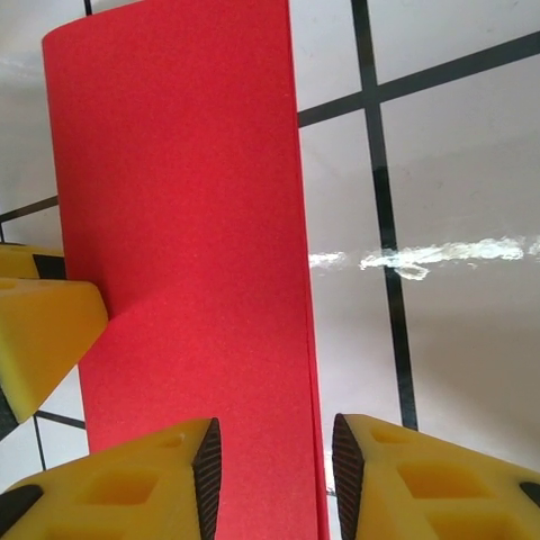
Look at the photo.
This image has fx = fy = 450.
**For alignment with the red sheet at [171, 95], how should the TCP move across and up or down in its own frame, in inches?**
Shift 1.2 in left and 2.4 in up.

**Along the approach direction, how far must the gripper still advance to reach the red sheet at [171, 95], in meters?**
About 0.071 m along the axis.

